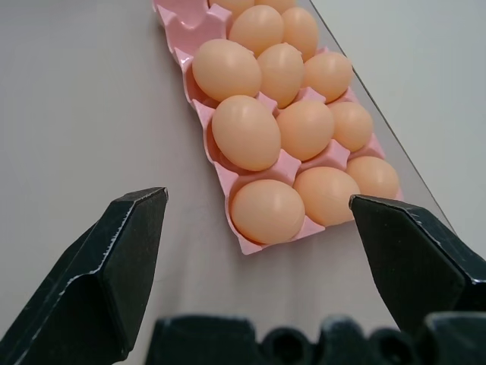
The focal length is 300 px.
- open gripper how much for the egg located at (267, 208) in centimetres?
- 4.3 centimetres
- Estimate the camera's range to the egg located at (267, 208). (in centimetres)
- 17.0 centimetres
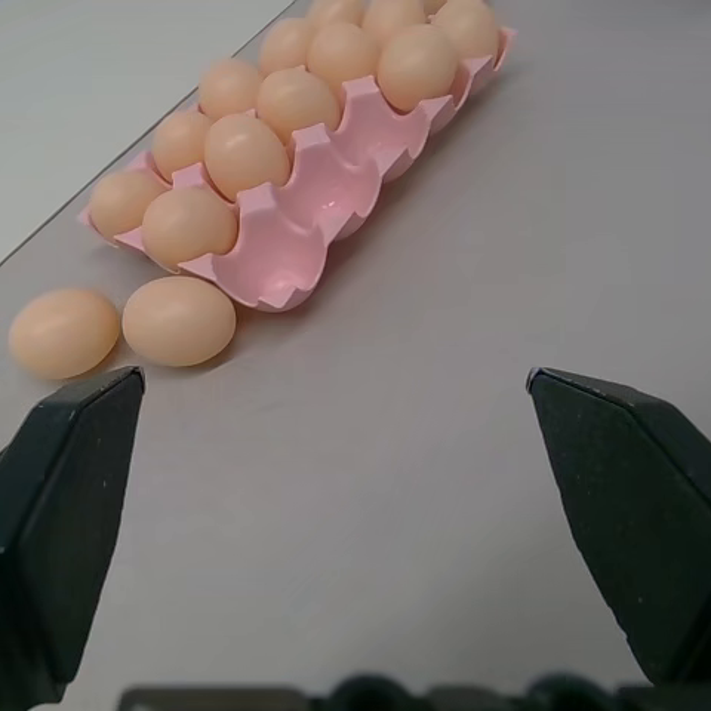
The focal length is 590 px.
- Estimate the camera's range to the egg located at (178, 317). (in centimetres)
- 23.8 centimetres
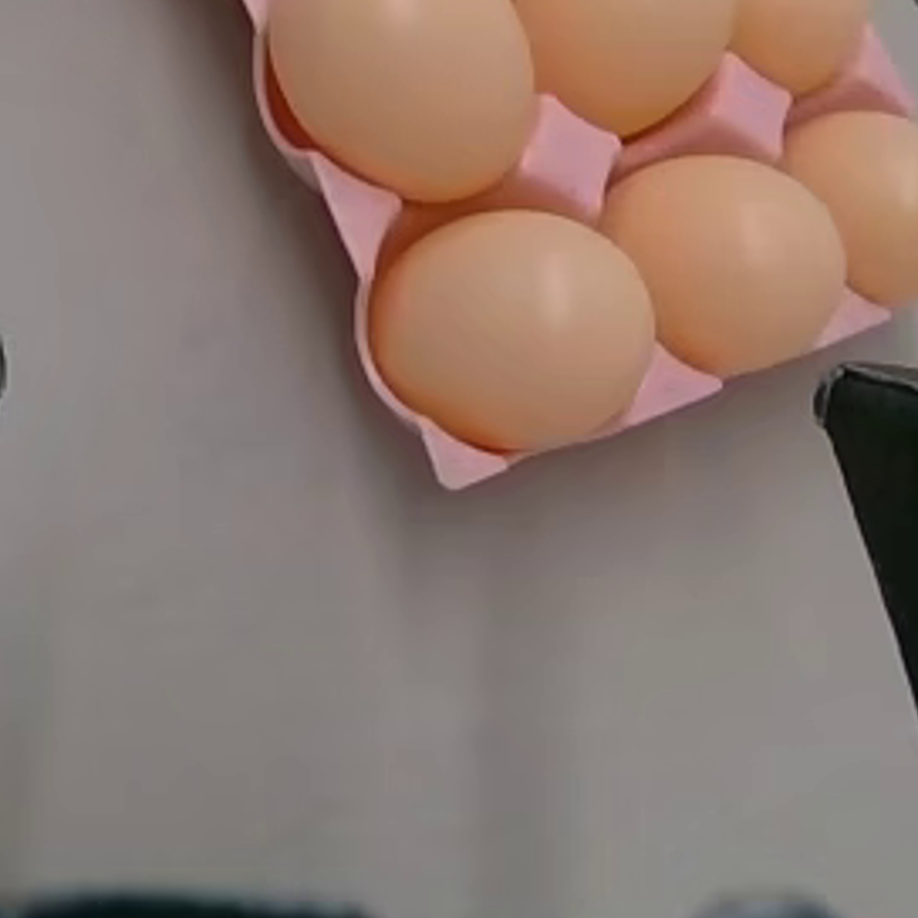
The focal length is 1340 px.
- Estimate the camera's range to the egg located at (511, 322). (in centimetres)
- 20.5 centimetres
